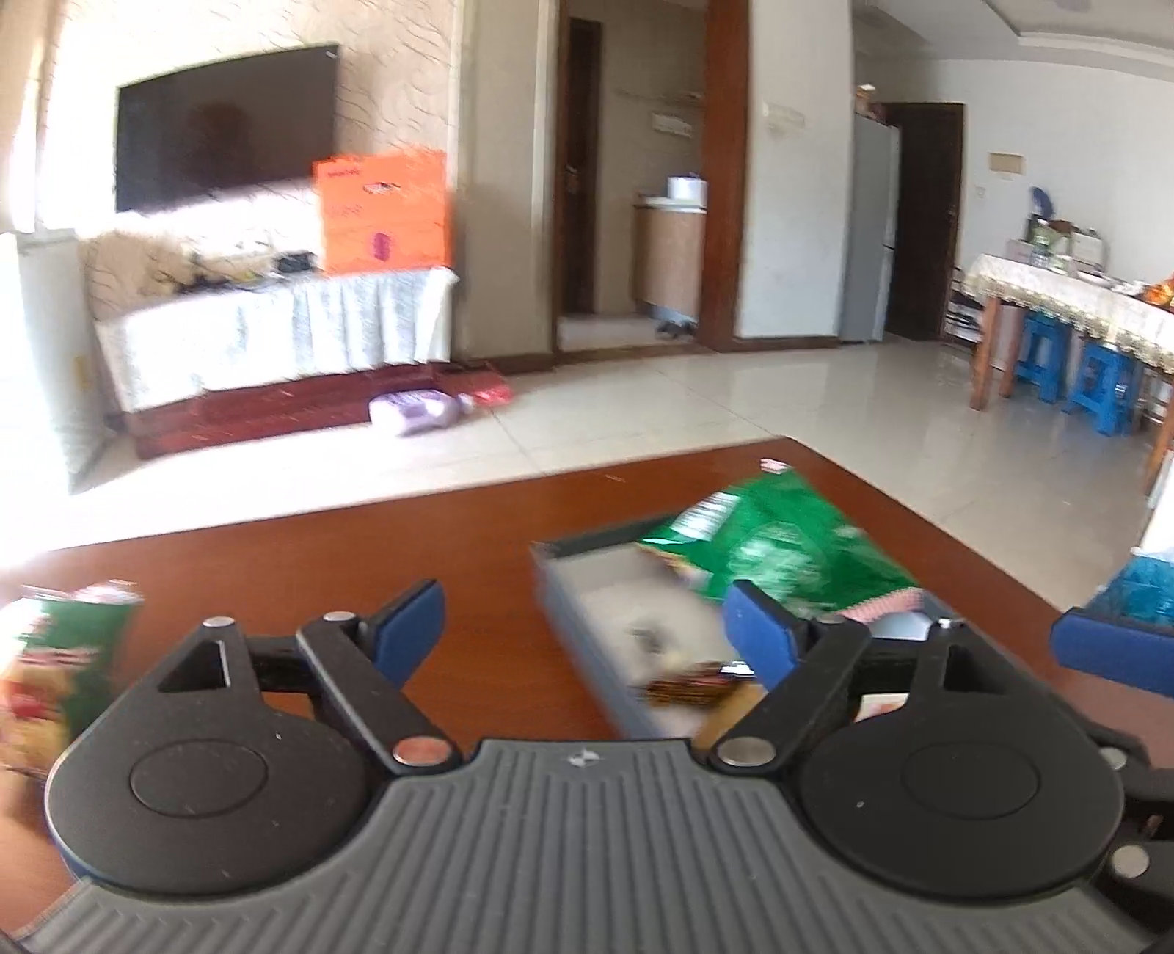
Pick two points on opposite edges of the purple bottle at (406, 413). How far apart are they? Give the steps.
True span ≈ 35.3 cm
Opposite edges: (369, 417), (472, 406)
Span in pixels = √((472 - 369)² + (417 - 406)²) = 104 px
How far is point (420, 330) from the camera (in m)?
1.70
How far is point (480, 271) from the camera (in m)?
2.12
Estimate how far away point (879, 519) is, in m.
0.41
